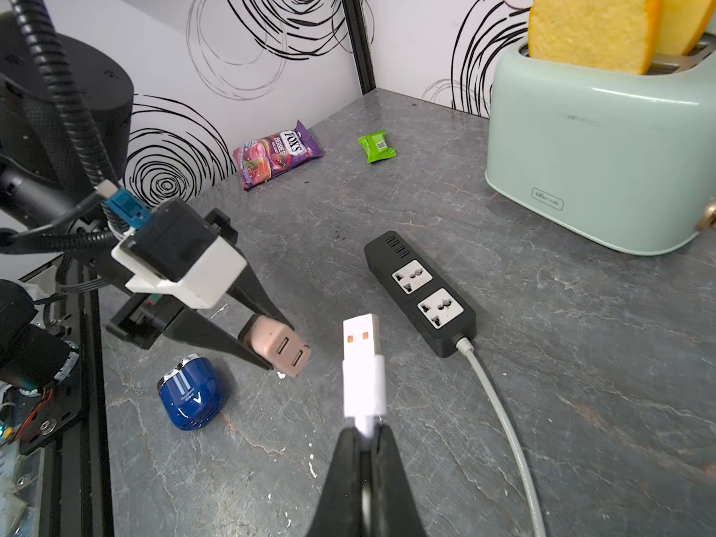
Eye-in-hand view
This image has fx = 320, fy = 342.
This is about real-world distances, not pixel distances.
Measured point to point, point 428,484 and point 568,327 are nineteen centimetres apart.
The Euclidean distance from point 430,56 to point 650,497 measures seventy centimetres.
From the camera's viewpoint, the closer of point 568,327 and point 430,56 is point 568,327.
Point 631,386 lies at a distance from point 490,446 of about thirteen centimetres.
